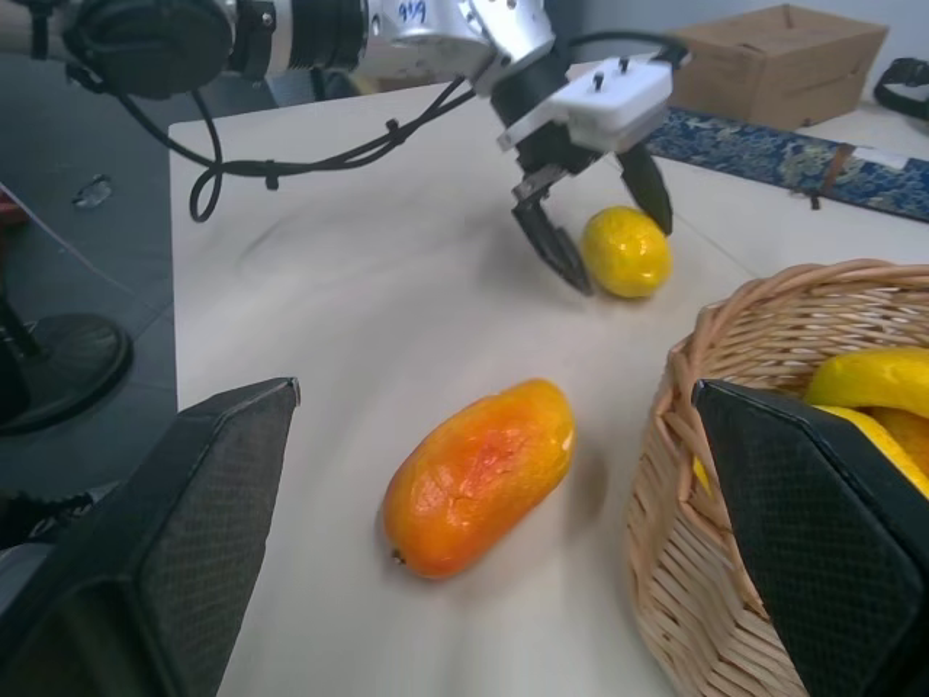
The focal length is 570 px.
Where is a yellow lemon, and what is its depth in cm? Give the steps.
Pixel: (878, 376)
Edge pixels: (867, 405), (874, 349)
Size in the image = sqrt((874 - 867)^2 + (405 - 349)^2) = 56 px
Real size: about 2.6 cm
Distance from the camera = focal length * real size / size in the image = 570 * 2.6 / 56 = 26.5 cm
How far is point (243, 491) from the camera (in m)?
0.076
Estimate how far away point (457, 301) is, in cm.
39.2
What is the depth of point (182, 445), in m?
0.068
